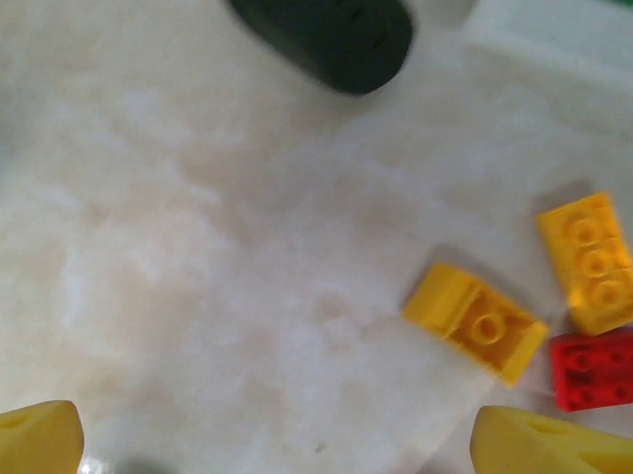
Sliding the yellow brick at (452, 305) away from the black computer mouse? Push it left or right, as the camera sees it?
Right.
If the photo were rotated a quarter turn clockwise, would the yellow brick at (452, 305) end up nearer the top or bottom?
Bottom.
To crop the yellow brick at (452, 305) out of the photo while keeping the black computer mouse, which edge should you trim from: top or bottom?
Bottom.
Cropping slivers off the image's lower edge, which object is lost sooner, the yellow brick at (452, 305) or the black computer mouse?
The yellow brick.
